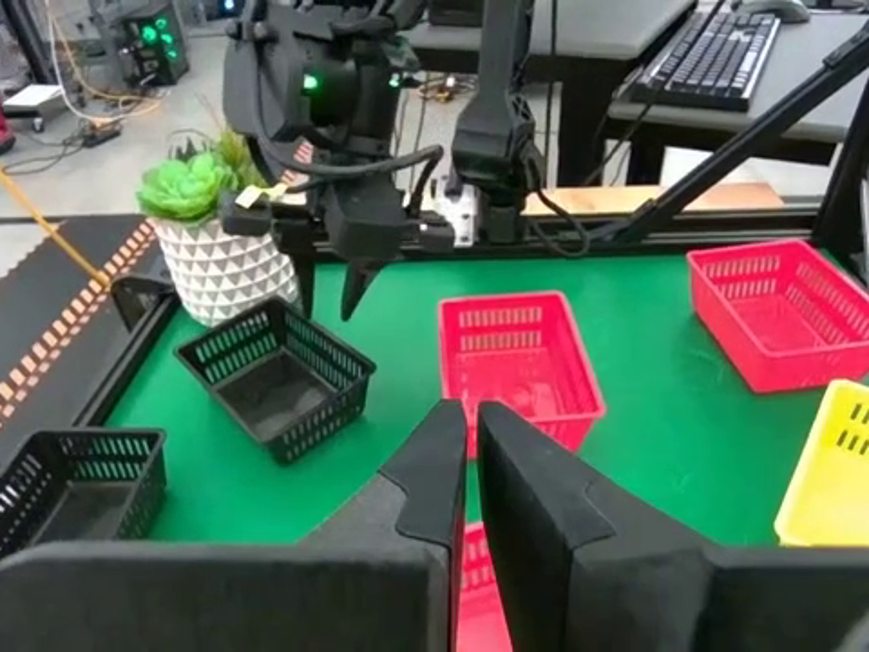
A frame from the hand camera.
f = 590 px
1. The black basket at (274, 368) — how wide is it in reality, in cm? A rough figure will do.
11 centimeters
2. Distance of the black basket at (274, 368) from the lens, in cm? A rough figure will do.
56 centimeters
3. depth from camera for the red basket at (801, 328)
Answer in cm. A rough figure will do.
54 centimeters
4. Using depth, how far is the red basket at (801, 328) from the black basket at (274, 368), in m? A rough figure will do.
0.49 meters
